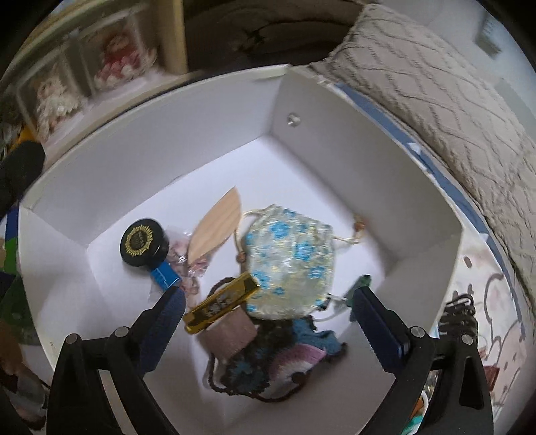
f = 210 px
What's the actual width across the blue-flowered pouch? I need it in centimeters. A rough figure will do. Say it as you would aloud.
Nine centimetres
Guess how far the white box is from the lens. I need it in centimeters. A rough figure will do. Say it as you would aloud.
Seventeen centimetres
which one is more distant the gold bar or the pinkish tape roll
The gold bar
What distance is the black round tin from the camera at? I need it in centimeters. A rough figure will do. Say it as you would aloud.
Sixteen centimetres
